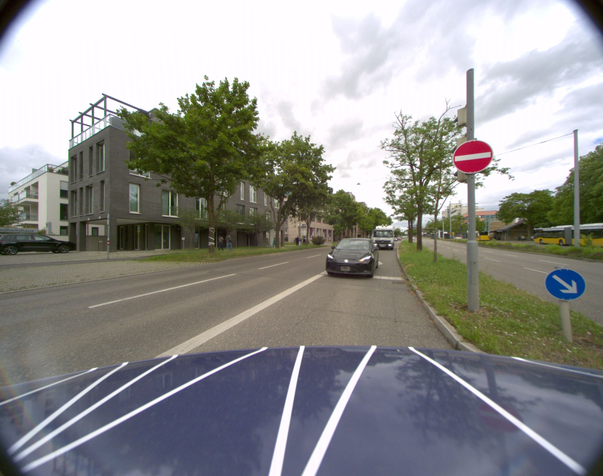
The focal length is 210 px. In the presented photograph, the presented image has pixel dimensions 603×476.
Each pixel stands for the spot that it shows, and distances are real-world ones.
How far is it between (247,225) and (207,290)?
2184 centimetres

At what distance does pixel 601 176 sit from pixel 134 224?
2185 inches

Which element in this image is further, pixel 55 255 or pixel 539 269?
pixel 55 255

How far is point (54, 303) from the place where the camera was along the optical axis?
5053mm

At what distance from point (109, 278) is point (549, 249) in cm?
3247

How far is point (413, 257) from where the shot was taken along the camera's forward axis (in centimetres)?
1510

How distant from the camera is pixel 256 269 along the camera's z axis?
1043 cm

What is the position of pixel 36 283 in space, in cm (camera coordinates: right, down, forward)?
(-882, 145, 702)

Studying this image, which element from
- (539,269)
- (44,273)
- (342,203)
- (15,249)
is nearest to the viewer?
(44,273)

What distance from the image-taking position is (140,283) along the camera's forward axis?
23.8 feet

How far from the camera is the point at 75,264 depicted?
12044mm

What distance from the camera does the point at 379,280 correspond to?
8628 mm

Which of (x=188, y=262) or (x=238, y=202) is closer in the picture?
(x=188, y=262)

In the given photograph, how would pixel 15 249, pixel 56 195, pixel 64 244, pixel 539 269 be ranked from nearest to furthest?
1. pixel 539 269
2. pixel 15 249
3. pixel 64 244
4. pixel 56 195

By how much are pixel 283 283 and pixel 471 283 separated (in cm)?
614

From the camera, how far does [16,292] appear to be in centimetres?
592

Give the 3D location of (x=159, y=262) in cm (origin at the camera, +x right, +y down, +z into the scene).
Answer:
(-845, 131, 1249)

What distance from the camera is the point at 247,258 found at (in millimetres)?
13996

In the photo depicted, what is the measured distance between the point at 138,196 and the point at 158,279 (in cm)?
1567

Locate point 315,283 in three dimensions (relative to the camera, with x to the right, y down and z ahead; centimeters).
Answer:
(48, 163, 804)

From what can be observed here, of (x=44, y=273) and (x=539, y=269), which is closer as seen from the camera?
(x=44, y=273)

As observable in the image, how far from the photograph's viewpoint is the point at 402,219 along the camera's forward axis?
4589cm

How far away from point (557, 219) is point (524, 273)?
45.1 metres
